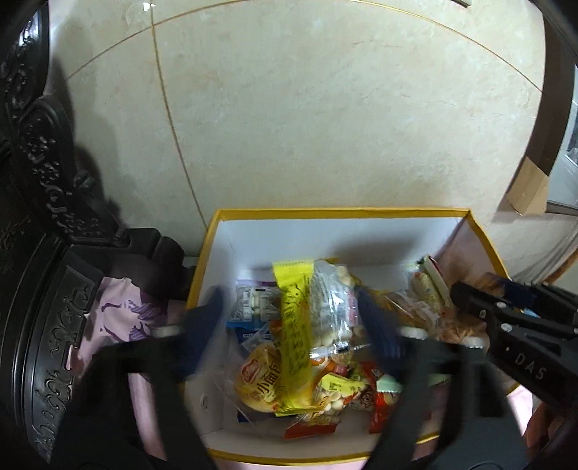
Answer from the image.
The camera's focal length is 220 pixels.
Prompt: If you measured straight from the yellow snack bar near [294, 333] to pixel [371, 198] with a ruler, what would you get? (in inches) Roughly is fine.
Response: The direct distance between the yellow snack bar near [294, 333] and pixel [371, 198] works out to 7 in.

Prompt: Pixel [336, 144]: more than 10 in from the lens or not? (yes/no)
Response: no

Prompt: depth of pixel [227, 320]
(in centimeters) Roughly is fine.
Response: The distance between the lens and pixel [227, 320] is 24 cm.

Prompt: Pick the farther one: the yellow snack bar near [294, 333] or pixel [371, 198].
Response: Seen from the camera, of the yellow snack bar near [294, 333] and pixel [371, 198] the further one is pixel [371, 198].

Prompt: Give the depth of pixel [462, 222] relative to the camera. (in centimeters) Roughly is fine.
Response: The range from the camera to pixel [462, 222] is 23 cm.

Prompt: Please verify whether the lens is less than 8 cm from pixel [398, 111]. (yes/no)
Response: no

